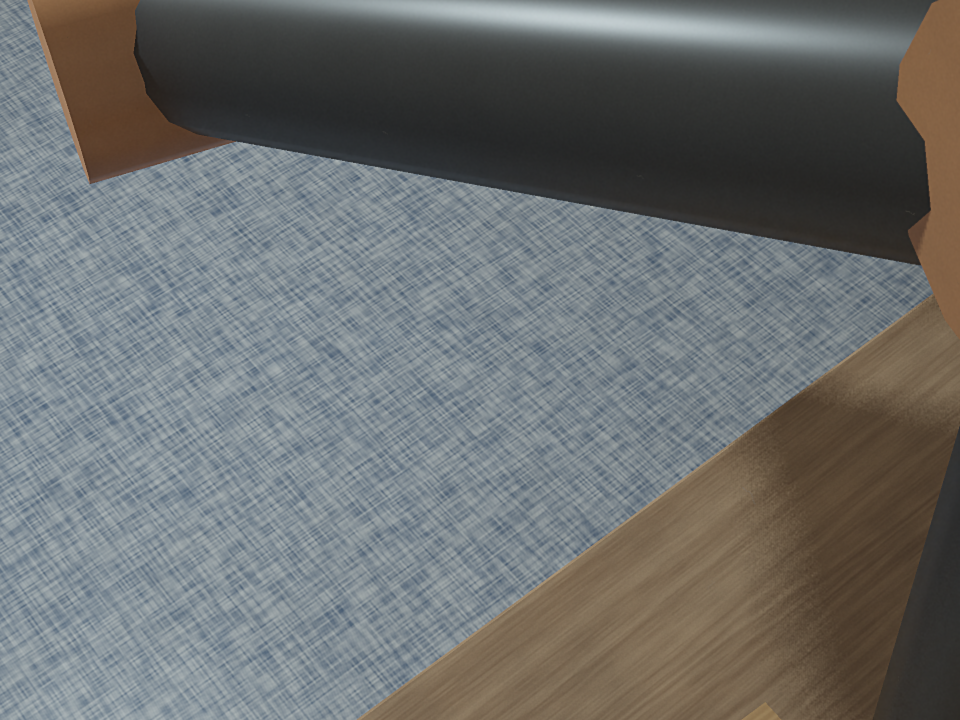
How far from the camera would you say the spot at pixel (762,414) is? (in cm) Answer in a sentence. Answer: From the lens, the spot at pixel (762,414) is about 173.1 centimetres away.
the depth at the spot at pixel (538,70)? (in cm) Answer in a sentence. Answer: The spot at pixel (538,70) lies at roughly 36.7 centimetres from the camera.
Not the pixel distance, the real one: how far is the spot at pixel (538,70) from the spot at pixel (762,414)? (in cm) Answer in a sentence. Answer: A straight line from the spot at pixel (538,70) to the spot at pixel (762,414) would be 140.2 centimetres long.
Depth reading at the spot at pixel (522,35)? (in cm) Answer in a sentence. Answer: The camera depth at the spot at pixel (522,35) is 37.2 centimetres.
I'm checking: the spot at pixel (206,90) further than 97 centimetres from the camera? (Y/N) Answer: N
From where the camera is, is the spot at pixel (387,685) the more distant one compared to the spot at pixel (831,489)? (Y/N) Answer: Y
